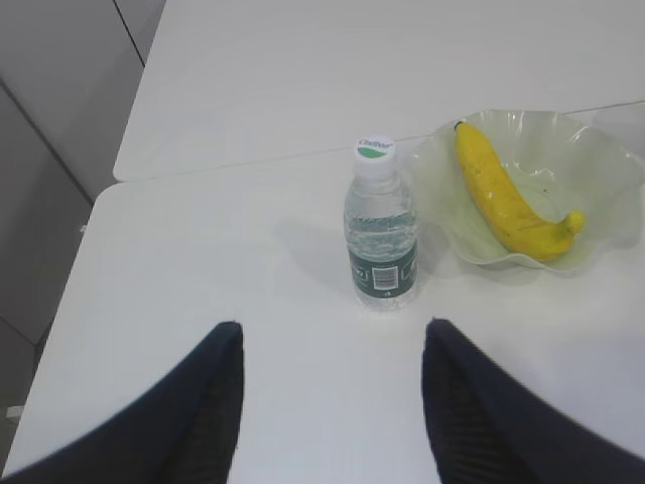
The real width of the bottle @ (379,209) is roughly 54 millimetres.
The vector from the banana @ (518,227) to the white cap @ (375,151) has a length of 189 millimetres.
Edge to edge, the white cap @ (375,151) spans 26 millimetres.
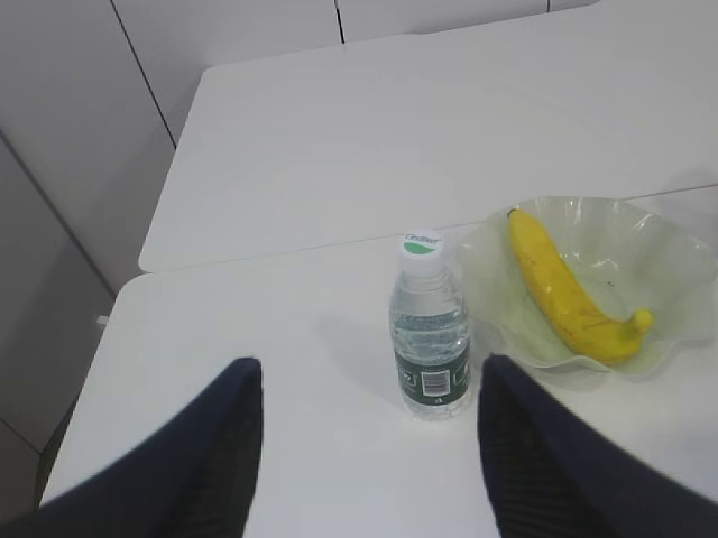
The vector from the bottle @ (427,311) to the banana @ (609,341) has a length of 156 millimetres.
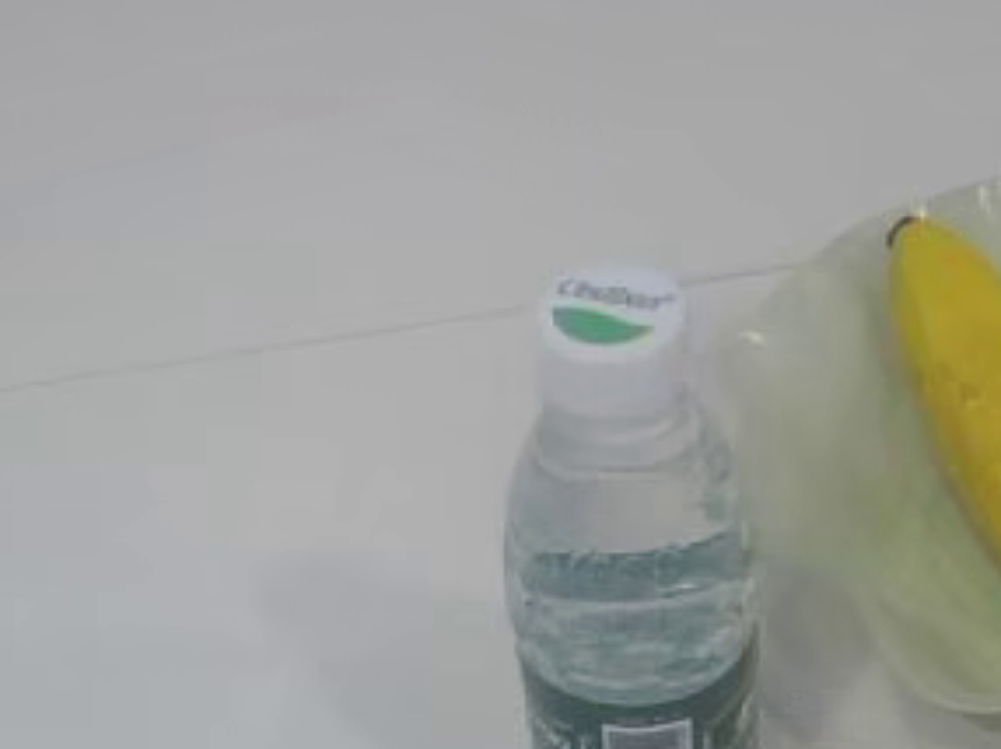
The vector from the bottle @ (628,537) to the white cap @ (614,320) has a length of 53 millimetres.
